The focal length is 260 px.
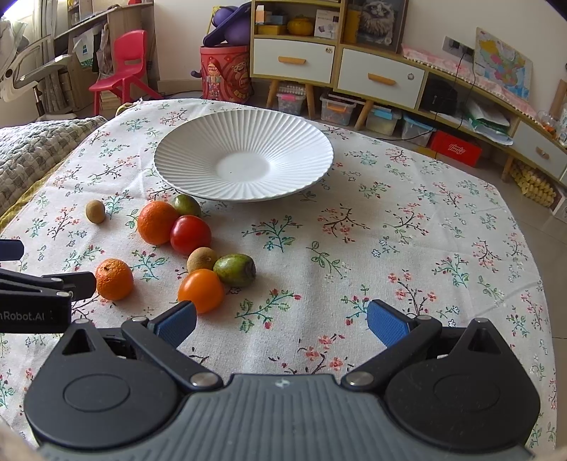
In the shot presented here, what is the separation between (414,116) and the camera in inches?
41.14

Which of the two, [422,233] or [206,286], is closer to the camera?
[206,286]

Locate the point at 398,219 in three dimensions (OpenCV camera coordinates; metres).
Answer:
(0.140, -0.025, 0.293)

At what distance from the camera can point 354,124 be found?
116.8 centimetres

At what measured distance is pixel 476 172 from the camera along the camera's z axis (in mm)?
1044

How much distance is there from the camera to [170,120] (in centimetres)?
41.3

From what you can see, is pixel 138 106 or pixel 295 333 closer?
pixel 295 333

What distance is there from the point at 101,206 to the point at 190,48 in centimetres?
153.4

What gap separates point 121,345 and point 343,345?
0.530ft

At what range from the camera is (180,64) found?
1.31 m

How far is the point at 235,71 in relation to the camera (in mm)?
1080

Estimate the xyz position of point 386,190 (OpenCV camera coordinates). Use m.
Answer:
(0.139, -0.067, 0.327)

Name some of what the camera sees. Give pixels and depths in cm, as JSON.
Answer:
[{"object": "small mandarin", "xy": [114, 279], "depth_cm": 18.1}, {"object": "red tomato", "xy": [190, 235], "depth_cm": 22.0}, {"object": "empty white ribbed plate", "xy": [198, 142], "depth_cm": 32.3}, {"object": "orange tomato", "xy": [201, 291], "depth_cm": 18.6}]

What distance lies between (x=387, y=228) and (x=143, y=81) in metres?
1.83

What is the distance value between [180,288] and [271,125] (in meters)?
0.27

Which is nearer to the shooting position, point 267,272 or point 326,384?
point 326,384

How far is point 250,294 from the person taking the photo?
0.692 ft

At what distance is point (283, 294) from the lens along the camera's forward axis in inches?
8.36
